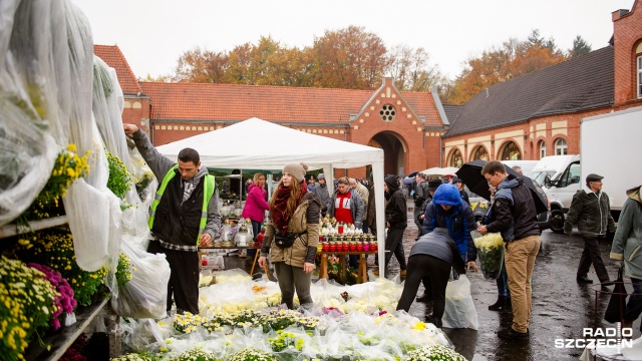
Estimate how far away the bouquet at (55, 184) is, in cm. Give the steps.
Opposite edges: (74, 144), (20, 223)
Real size ≈ 37.5 cm
Size in pixels = √((74 − 20)² + (223 − 144)²) = 96 px
Focal length ≈ 520 px
Depth = focal length × real size / size in pixels = 520 × 37.5 / 96 = 203.1 cm
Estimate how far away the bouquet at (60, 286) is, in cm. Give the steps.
Opposite edges: (33, 262), (58, 329)
Real size ≈ 33.2 cm
Size in pixels = √((58 − 33)² + (329 − 262)²) = 72 px
Depth = focal length × real size / size in pixels = 520 × 33.2 / 72 = 239.8 cm
